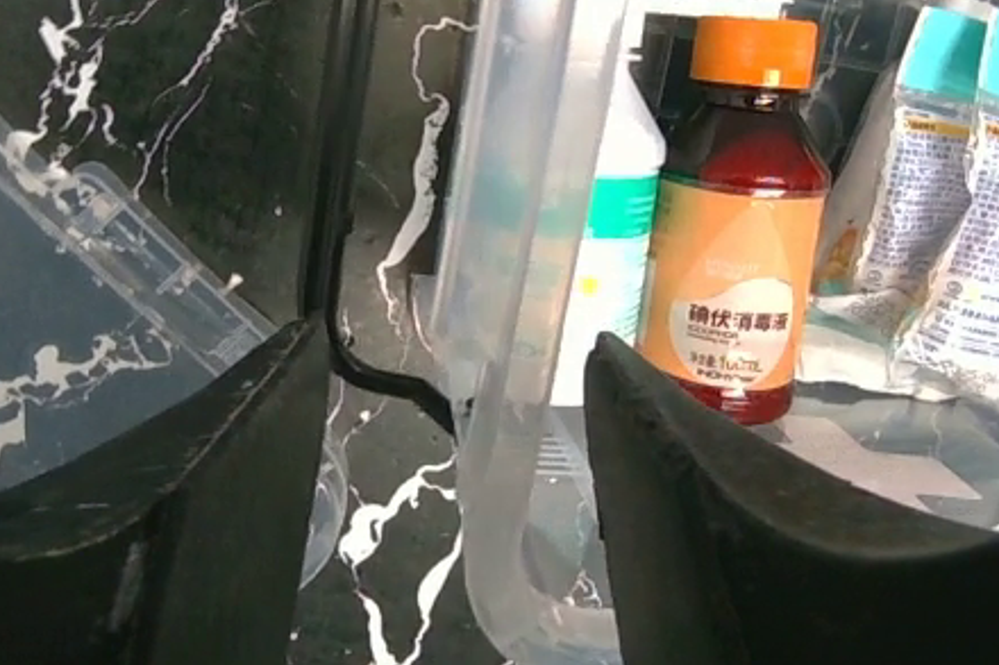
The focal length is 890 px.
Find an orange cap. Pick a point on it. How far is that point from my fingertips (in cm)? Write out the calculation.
Where the fingertips would meet: at (451, 344), depth ≈ 14.9 cm
Orange cap: at (739, 48), depth ≈ 20.8 cm
Ahead = object depth − fingertip depth = 20.8 − 14.9 = 5.9 cm
Right of the fingertips ≈ 6.6 cm
Down from the fingertips ≈ -6.2 cm
Distance = √(ahead² + right² + down²) = √(5.9² + 6.6² + (-6.2)²) = 10.8 cm
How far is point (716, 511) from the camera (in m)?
0.074
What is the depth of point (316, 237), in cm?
23.7
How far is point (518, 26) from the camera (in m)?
0.118
